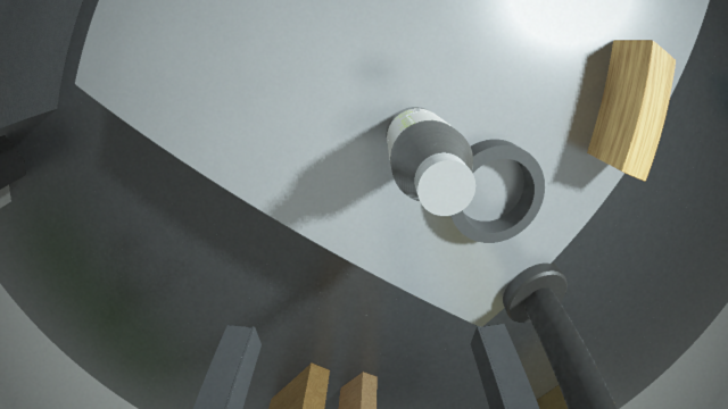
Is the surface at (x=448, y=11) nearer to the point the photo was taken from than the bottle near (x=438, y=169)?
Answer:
no
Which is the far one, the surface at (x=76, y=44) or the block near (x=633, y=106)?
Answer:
the surface at (x=76, y=44)
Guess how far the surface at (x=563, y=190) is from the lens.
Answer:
0.273 m
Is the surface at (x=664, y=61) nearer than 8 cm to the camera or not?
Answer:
no
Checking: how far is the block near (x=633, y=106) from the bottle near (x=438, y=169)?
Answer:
0.231 m
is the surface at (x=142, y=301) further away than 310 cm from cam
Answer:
no
